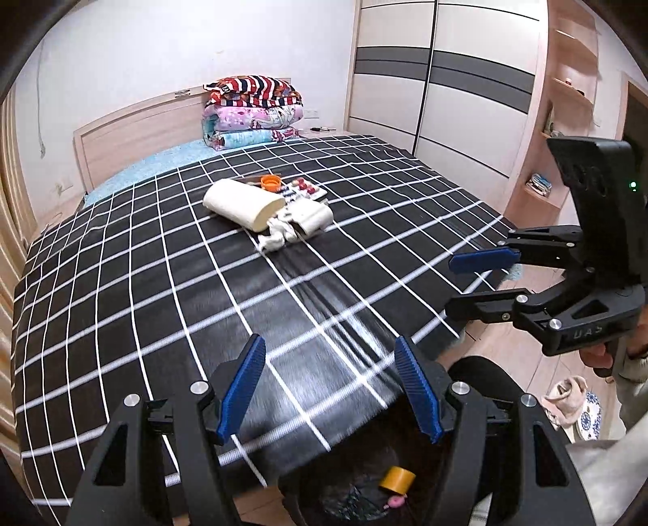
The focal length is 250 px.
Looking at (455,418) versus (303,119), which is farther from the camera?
(303,119)

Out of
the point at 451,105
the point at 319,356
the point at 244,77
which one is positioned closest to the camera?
the point at 319,356

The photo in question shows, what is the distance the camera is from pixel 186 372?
0.497 ft

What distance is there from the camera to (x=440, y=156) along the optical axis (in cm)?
161.7

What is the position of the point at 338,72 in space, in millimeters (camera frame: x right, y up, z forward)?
(78, 1903, 1749)

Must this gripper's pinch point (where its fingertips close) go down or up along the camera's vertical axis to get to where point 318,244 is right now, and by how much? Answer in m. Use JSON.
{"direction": "up", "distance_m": 0.069}

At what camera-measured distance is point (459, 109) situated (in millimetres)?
1294

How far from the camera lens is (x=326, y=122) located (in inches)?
81.83

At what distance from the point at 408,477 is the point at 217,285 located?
0.393 m

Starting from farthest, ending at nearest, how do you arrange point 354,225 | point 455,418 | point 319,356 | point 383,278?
point 354,225
point 383,278
point 319,356
point 455,418

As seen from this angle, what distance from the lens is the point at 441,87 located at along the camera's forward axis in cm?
129.6

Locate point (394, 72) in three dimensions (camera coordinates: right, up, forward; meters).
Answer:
(0.535, 1.701, 1.502)

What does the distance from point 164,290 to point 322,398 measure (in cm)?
17.3

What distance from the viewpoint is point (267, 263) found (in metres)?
0.237

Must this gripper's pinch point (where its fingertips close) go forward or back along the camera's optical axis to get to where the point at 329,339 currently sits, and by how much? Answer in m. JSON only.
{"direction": "forward", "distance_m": 0.057}

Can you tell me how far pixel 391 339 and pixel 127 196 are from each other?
1.543 ft

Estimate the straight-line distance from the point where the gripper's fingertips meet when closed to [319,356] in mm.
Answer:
52

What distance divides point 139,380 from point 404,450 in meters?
0.396

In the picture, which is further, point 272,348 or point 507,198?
point 507,198

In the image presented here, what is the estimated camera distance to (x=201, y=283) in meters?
0.210

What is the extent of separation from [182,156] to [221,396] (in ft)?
5.577

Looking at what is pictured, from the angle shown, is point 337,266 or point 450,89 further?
point 450,89

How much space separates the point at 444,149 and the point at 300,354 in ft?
6.311

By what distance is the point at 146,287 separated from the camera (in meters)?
0.197

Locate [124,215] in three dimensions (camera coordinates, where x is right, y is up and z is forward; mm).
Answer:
(-321, 94, 279)

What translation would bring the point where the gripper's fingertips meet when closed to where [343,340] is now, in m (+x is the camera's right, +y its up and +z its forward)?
(0.010, -0.015, 0.058)

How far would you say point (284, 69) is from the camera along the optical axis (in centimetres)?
148.8
